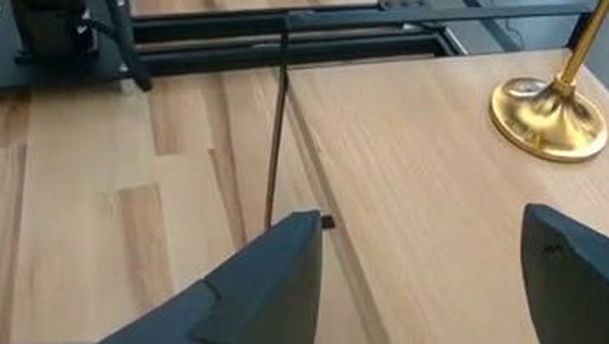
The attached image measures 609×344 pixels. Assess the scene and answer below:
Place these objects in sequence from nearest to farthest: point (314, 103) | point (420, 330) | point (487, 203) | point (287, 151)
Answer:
point (420, 330), point (487, 203), point (314, 103), point (287, 151)

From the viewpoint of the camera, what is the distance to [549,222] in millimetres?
92

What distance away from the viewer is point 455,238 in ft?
0.821

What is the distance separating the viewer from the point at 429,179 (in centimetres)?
27.3

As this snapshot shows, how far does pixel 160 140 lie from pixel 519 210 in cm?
31.3

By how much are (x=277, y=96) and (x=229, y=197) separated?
12.6 cm

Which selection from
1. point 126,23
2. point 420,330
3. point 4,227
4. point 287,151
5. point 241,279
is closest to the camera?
point 241,279

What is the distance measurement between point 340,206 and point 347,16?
38.8cm

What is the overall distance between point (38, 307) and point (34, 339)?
0.021 meters

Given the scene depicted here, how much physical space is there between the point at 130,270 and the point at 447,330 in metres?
0.248

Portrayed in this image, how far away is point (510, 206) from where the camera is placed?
265 mm

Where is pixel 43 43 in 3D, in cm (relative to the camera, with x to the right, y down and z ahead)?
(-21.5, -10.8, 49.9)

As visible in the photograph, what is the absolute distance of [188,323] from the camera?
0.213 feet

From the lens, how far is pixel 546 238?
0.297 ft

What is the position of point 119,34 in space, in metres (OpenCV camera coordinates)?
(-0.161, -0.122, 0.523)

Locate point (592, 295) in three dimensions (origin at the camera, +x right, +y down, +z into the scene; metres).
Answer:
(0.040, 0.017, 0.076)

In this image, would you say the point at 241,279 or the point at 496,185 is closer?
the point at 241,279

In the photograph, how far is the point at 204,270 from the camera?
40.5cm

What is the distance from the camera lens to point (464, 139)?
29.6 cm

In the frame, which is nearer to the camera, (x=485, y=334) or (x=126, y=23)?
(x=485, y=334)

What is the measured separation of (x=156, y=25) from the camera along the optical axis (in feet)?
1.849

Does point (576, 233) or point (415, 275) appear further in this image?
point (415, 275)

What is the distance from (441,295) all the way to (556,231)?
0.148 m
